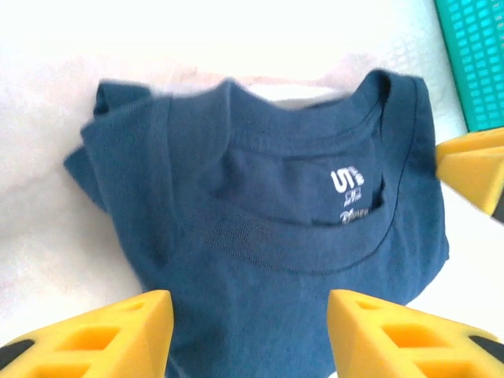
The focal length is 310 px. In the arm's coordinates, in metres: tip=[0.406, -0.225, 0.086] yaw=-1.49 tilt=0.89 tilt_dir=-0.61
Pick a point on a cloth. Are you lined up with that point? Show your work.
Cloth: at (250, 316)
Spot straight below the gripper: (200, 295)
Gap right in the picture ≈ 0.022 m
Gap up in the picture ≈ -0.010 m
Picture right, in the arm's axes = (cos(yaw), sin(yaw)) = (cos(-1.49), sin(-1.49)) = (0.081, -0.997)
Picture up, in the arm's axes = (-sin(yaw), cos(yaw)) = (0.997, 0.081)
Move = gap right × picture right + gap up × picture up = 0.022 × (0.081, -0.997) + (-0.010) × (0.997, 0.081) = (-0.008, -0.023) m
Target = tip + move = (0.406, -0.225) + (-0.008, -0.023) = (0.398, -0.248) m
Length of the move = √((-0.008)² + (-0.023)²) = 0.024 m
Lined up (within 0.02 m)? 0.024 ≥ 0.02, so no
